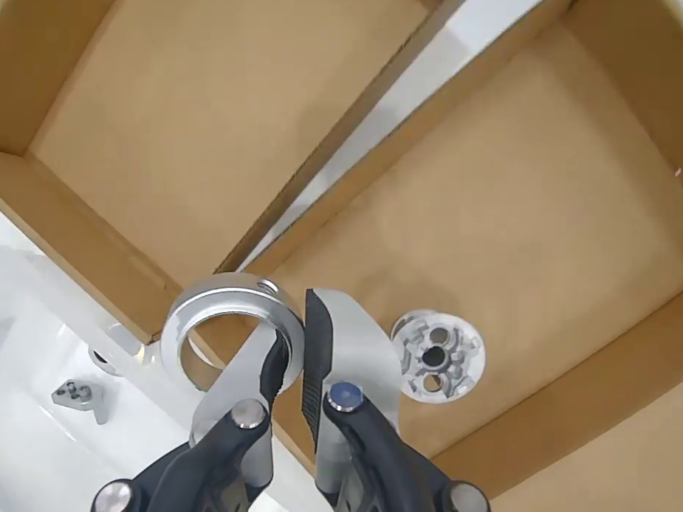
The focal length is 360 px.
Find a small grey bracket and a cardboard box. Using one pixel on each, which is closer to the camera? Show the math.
Small grey bracket: pixel (83, 395), depth ≈ 31.7 cm
Cardboard box: pixel (138, 84), depth ≈ 27.2 cm
Compare the depths: 27.2 < 31.7
Answer: cardboard box
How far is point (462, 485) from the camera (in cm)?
7.2
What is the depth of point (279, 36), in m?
0.248
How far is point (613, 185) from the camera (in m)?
0.223
